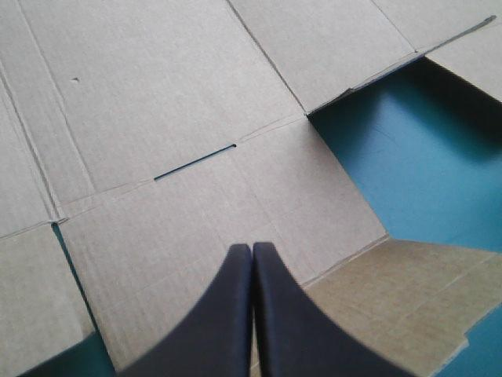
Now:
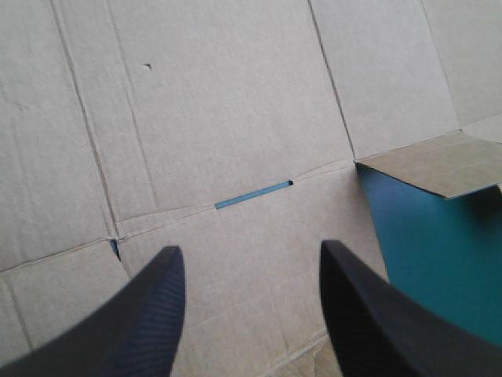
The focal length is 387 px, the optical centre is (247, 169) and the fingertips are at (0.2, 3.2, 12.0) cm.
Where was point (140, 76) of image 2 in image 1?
[69, 88]
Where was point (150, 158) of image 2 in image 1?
[85, 149]
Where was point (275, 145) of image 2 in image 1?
[210, 116]
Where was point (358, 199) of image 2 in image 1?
[318, 146]
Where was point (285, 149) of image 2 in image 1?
[222, 118]
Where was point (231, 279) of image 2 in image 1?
[178, 241]
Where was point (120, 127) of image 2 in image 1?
[54, 130]
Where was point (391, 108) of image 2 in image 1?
[330, 55]
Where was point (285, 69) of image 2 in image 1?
[210, 52]
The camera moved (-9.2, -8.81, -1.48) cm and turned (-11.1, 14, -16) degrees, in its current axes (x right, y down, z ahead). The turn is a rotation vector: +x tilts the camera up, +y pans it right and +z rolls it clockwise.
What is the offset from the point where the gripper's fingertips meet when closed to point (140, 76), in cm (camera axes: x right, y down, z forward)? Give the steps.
Match in image 1: (69, 88)
Lens distortion: small
Without the rotation = (69, 88) rotated by (11.1, -14, 16) degrees = (-33, -89)
Shift in x = -33 - 140 = -173 px
Pixels from centre = -33 - 247 = -280 px
Depth = (focal length · move right - pixels from centre · move ahead) / shift = (387 · (-9.2) - (-280) · (-1.48)) / (-173) = (-3560.4 - 414.4) / (-173) = -3974.8 / (-173) = 23.0 cm
Right of the camera = (x - centre x) · depth / focal length = (140 - 247) · 23.0 / 387 = -6.4 cm
Down from the camera = (y - centre y) · depth / focal length = (76 - 169) · 23.0 / 387 = -5.5 cm
From the fingertips = (right, down, depth) - fingertips = (-6.4, -5.5, 23.0) - (0.2, 3.2, 12.0) = (-6.6, -8.7, 11.0) cm
Is that point where the fingertips would close? no
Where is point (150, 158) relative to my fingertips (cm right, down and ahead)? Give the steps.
Match in image 1: (85, 149)
Lens distortion: small
Without the rotation = (85, 149) rotated by (11.1, -14, 16) degrees = (-25, -5)
Shift in x = -25 - 150 = -175 px
Pixels from centre = -25 - 247 = -272 px
Depth = (focal length · move right - pixels from centre · move ahead) / shift = (387 · (-9.2) - (-272) · (-1.48)) / (-175) = (-3560.4 - 402.56) / (-175) = -3962.96 / (-175) = 22.6 cm
Right of the camera = (x - centre x) · depth / focal length = (150 - 247) · 22.6 / 387 = -5.7 cm
Down from the camera = (y - centre y) · depth / focal length = (158 - 169) · 22.6 / 387 = -0.6 cm
From the fingertips = (right, down, depth) - fingertips = (-5.7, -0.6, 22.6) - (0.2, 3.2, 12.0) = (-5.9, -3.8, 10.6) cm
Is that point where the fingertips would close? no
